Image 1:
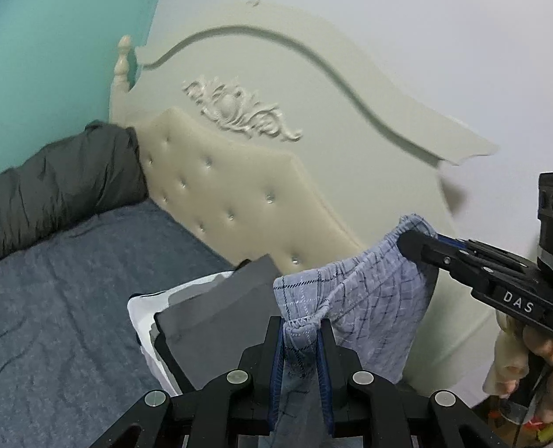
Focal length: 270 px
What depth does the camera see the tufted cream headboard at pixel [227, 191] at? 24.3 inches.
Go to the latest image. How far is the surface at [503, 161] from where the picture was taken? 13.3 inches.
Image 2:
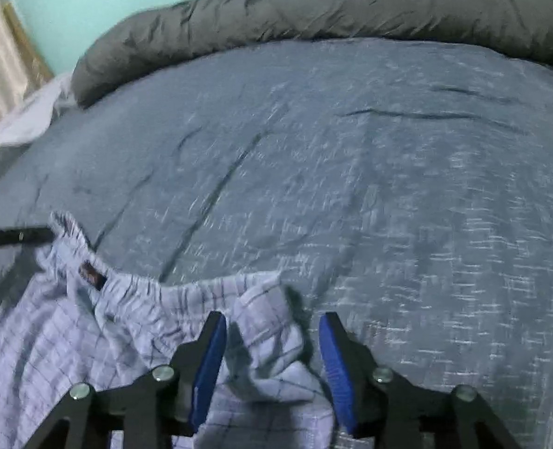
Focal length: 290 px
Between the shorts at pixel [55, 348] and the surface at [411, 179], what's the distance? 12.6 inches.
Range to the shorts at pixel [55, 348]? 6.5 inches.
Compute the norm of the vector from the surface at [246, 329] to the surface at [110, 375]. 4.1 inches.
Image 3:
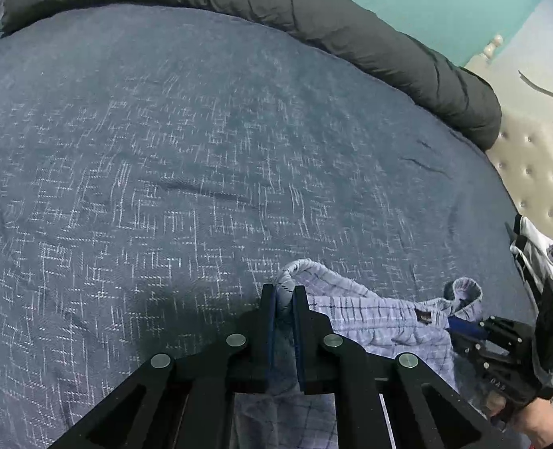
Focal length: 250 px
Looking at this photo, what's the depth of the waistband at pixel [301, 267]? 6.4 inches.
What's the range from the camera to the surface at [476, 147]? 28.0 inches.
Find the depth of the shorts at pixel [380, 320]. 6.6 inches.
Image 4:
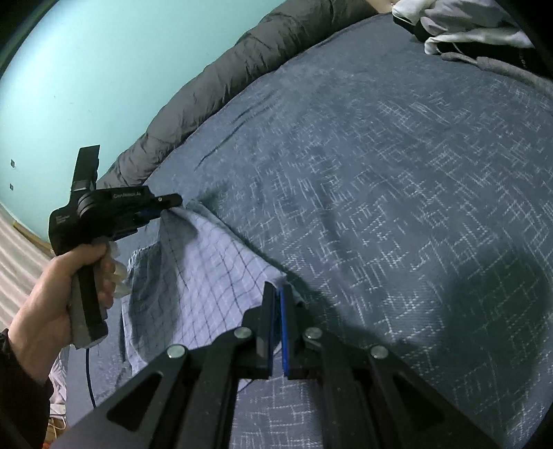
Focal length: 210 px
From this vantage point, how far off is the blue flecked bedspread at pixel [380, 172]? 5.6 inches.
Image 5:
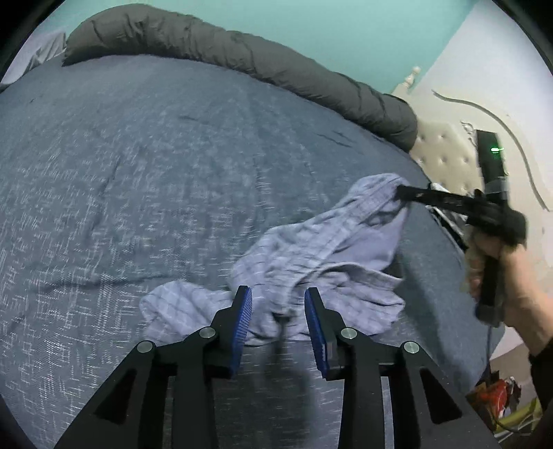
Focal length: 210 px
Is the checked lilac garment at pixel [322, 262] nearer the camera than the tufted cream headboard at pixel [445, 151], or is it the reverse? The checked lilac garment.
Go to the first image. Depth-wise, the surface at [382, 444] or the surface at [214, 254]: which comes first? The surface at [382, 444].
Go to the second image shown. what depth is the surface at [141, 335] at 6.2 inches.
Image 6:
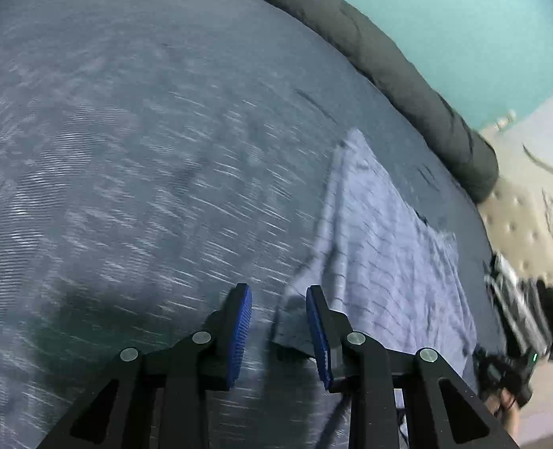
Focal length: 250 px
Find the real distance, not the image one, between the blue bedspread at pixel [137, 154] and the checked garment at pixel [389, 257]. 8.4 inches.
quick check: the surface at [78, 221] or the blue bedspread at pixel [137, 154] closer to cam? The surface at [78, 221].
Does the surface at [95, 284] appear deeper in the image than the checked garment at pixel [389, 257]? Nope.
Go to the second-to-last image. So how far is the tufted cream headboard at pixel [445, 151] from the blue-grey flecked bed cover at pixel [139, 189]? 48.5 inches.
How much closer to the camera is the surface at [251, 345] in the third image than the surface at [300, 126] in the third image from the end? 6.8 inches.
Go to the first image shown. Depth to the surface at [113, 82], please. 32.6 inches.
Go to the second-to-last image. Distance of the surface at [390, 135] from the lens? 35.3 inches.
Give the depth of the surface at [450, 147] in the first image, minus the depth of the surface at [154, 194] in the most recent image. 8.0 inches.
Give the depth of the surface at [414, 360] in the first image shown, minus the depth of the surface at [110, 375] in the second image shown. 12.5 inches.
